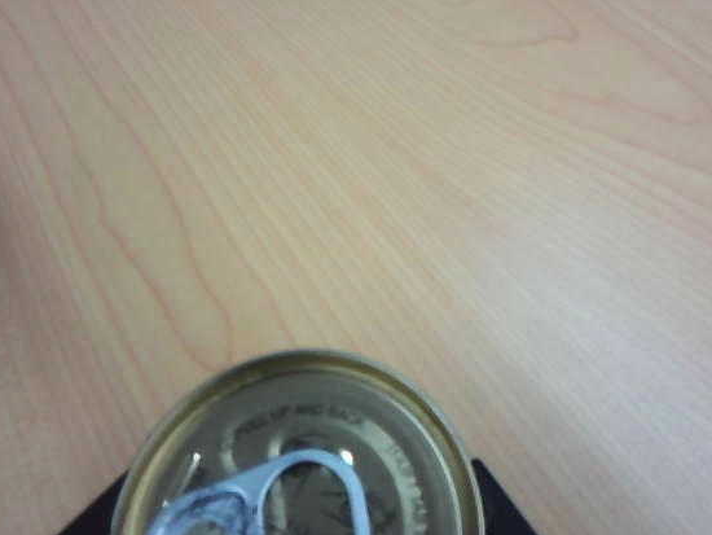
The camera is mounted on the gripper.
How far does the camera sit from the point at [145, 158]? Give it in cm. Digits only.
=> 24.6
Which is nearer in depth, the point at [38, 489] or the point at [286, 512]?
=> point at [286, 512]
In terms of depth, which comes first from the camera: the point at [31, 125] or the point at [133, 421]?
=> point at [133, 421]
Note to self: check how much farther the point at [651, 39] is from the camera than the point at [92, 359]. Give it in cm. Digits only.
=> 7.2
